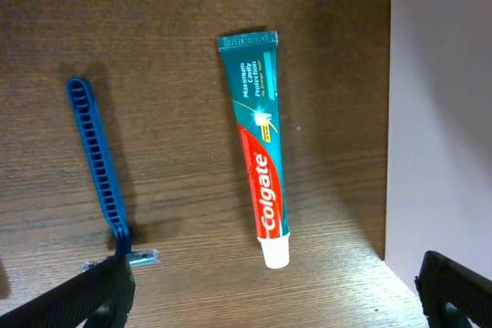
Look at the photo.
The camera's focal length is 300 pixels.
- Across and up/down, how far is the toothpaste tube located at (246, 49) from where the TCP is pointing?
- left by 0.7 inches, up by 2.2 inches
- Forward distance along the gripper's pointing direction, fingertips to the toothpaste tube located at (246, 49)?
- 4.4 inches
